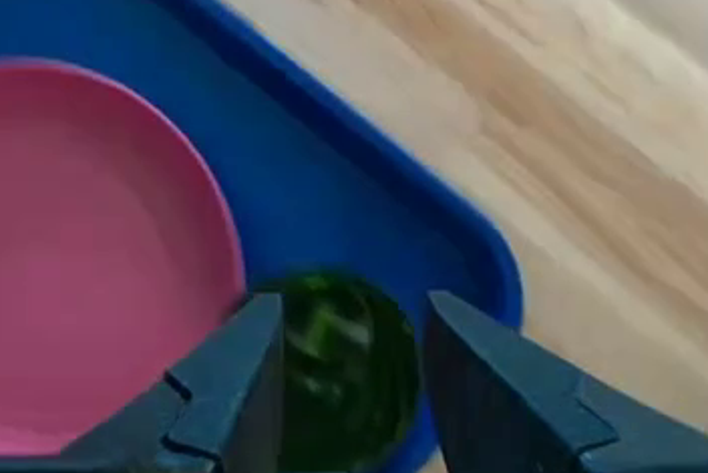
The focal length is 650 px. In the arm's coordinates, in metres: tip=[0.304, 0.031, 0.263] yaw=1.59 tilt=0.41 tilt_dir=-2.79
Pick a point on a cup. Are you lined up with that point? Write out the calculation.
Cup: at (334, 377)
Spot straight below the gripper: (384, 252)
Error right in the picture ~ -0.025 m
Error up in the picture ~ -0.062 m
Picture right, in the arm's axes = (cos(yaw), sin(yaw)) = (cos(1.59), sin(1.59)) = (-0.019, 1.000)
Picture up, in the arm's axes = (-sin(yaw), cos(yaw)) = (-1.000, -0.019)
Move = error right * picture right + error up * picture up = -0.025 * (-0.019, 1.000) + (-0.062) * (-1.000, -0.019) = (0.062, -0.024) m
Target = tip + move = (0.304, 0.031) + (0.062, -0.024) = (0.366, 0.007) m
Distance to move = sqrt(0.062**2 + (-0.024)**2) = 0.066 m
Lined up (within 0.02 m)? 0.066 >= 0.02, so no
